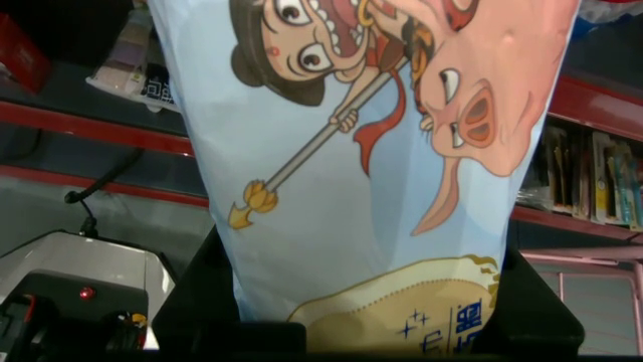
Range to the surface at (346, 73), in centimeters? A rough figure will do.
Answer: Estimated at 6 cm.
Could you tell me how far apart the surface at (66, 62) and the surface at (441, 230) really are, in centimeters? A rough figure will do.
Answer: That's roughly 75 cm.
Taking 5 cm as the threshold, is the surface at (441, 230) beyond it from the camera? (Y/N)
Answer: Y
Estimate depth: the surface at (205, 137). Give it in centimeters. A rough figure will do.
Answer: Approximately 6 cm.
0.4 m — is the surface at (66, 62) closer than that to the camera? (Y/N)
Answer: N
